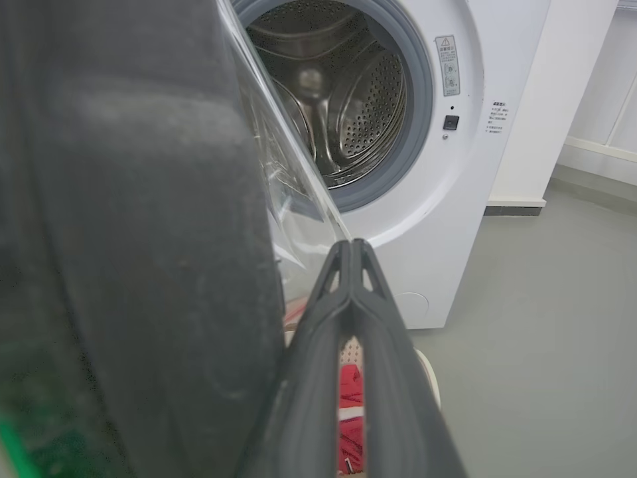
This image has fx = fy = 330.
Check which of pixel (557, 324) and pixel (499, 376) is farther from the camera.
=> pixel (557, 324)
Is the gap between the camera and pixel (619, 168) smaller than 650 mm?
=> no
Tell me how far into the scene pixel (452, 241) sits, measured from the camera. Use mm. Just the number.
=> 594
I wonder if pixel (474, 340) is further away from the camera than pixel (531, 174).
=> no
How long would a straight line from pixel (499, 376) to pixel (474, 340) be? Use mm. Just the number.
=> 93
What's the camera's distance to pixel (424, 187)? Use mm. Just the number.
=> 547
